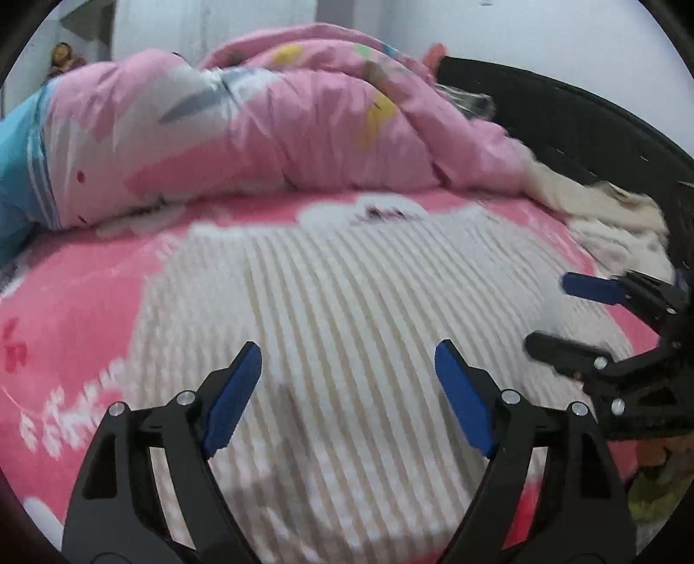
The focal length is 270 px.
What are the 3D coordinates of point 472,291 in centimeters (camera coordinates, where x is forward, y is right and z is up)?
(19.6, 9.9, -1.1)

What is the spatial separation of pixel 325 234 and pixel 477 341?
148 millimetres

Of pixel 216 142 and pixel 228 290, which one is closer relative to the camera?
pixel 228 290

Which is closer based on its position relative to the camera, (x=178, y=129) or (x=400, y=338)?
(x=400, y=338)

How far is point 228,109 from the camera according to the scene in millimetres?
271

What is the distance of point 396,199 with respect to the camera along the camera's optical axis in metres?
0.413

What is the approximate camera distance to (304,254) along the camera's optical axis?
0.674 feet

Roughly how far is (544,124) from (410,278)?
3.258 feet

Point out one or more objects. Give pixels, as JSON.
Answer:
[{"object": "fuzzy pink fleece blanket", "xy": [87, 304]}]

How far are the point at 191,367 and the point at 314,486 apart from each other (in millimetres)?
98

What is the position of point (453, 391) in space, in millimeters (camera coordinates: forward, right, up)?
(91, 41, -44)

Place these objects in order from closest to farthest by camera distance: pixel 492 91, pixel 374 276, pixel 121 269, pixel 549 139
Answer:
pixel 374 276
pixel 121 269
pixel 549 139
pixel 492 91

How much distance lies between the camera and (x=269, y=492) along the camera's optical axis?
95mm

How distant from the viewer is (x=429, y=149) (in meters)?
0.419

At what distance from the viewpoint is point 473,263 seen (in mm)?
222

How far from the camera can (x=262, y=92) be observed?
29.0cm

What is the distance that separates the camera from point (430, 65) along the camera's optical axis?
115.2 centimetres

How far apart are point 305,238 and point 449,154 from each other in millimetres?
346
